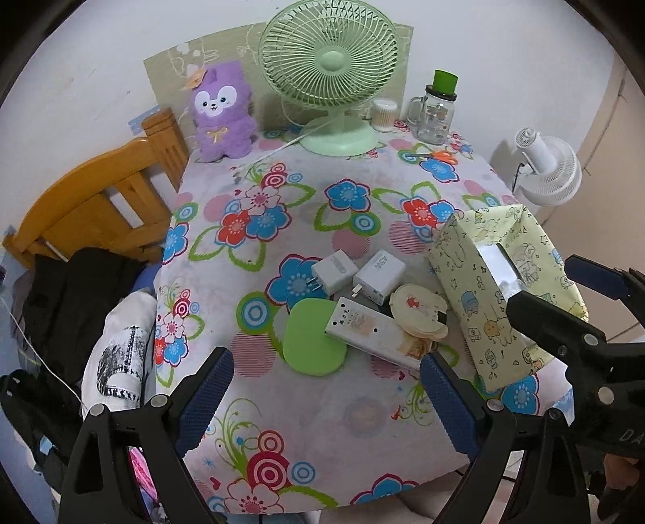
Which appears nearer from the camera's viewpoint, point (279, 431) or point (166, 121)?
point (279, 431)

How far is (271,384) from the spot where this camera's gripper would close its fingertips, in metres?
0.166

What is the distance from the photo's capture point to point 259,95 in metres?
0.437

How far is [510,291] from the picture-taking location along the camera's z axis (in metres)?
0.289

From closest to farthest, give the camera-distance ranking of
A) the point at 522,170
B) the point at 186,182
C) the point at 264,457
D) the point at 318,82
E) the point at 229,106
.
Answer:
the point at 264,457 < the point at 318,82 < the point at 229,106 < the point at 186,182 < the point at 522,170

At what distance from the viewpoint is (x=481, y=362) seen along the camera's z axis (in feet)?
0.794

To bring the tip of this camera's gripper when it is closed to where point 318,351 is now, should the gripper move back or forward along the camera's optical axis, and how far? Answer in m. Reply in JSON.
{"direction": "forward", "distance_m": 0.142}

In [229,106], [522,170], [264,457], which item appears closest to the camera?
[264,457]

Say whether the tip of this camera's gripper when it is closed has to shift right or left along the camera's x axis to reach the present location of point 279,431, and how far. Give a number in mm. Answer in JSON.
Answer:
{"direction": "left", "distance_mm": 50}

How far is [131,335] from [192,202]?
32.0 cm

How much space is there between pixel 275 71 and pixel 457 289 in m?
0.407

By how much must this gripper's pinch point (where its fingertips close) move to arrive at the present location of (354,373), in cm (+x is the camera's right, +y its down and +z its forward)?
(3.4, 6.9, 13.6)

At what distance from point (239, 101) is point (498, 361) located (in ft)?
1.943

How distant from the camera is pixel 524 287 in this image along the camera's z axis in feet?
0.956

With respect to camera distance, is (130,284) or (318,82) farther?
(130,284)

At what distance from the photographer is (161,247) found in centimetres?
71.9

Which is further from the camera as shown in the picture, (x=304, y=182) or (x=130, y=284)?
(x=130, y=284)

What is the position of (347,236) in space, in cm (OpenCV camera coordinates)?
(3.3, -6.5, 35.5)

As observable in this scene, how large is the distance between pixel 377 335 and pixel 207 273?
0.816ft

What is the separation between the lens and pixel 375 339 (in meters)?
0.261

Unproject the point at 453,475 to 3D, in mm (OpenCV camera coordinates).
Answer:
(157, 236, 201)

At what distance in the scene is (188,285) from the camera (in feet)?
1.057

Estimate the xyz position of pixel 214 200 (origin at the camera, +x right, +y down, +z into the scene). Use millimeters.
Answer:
(-201, -148, 402)

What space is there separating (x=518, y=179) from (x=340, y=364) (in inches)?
33.83

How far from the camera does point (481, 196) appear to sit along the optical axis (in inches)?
15.95

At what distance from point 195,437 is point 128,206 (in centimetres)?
78.4

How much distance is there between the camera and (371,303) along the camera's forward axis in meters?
0.306
